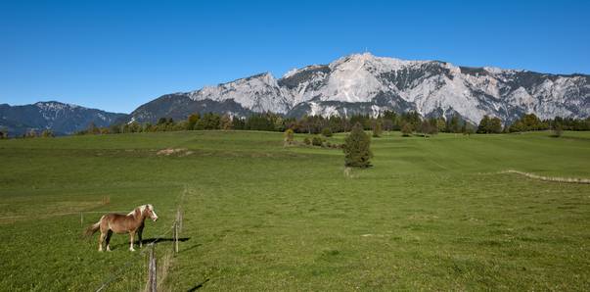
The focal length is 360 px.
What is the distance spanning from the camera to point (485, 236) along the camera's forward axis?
22016mm

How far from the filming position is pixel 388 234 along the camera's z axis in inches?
953

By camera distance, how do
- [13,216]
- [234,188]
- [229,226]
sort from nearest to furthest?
[229,226], [13,216], [234,188]

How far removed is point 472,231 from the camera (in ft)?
77.5

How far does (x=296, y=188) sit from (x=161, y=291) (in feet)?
143

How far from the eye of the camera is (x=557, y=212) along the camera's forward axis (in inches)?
1143

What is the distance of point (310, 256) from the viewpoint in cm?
1928

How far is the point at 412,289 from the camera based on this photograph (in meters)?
13.7

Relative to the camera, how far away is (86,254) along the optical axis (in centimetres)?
2058

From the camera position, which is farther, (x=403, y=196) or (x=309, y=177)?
(x=309, y=177)

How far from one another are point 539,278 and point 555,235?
9.08 metres

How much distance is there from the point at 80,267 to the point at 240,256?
7.83m

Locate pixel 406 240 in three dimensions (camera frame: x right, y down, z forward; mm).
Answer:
(6801, 5757, 22172)

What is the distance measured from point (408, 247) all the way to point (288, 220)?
532 inches

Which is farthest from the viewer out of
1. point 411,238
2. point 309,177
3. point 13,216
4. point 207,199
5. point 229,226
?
point 309,177

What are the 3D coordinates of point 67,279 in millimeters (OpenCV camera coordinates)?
(-10051, 5888, 16031)

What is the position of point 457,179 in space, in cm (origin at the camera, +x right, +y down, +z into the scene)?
(2716, 565, 6081)

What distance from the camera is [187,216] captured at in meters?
35.8

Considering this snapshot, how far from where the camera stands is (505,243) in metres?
20.0

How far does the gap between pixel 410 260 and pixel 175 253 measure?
1296 cm

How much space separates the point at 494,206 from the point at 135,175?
7007 centimetres

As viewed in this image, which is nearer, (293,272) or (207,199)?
(293,272)

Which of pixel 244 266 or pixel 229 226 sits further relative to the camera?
pixel 229 226
